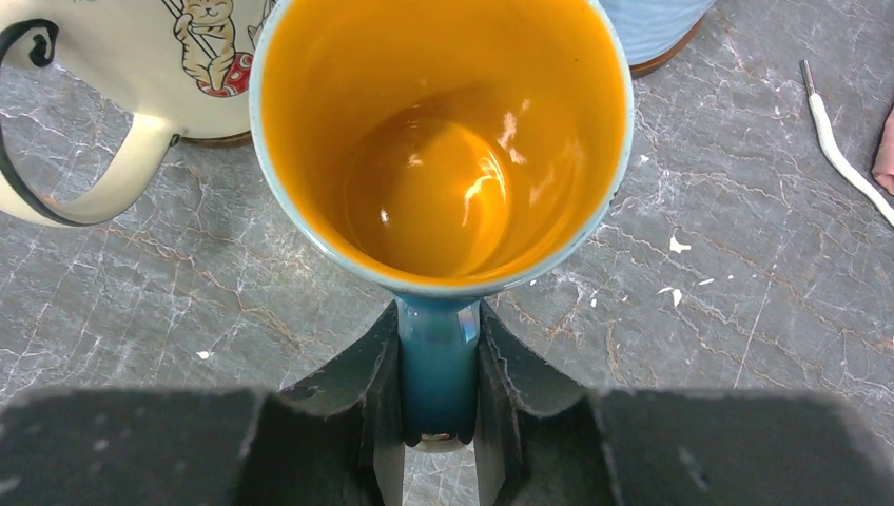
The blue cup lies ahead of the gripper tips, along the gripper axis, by 46mm.
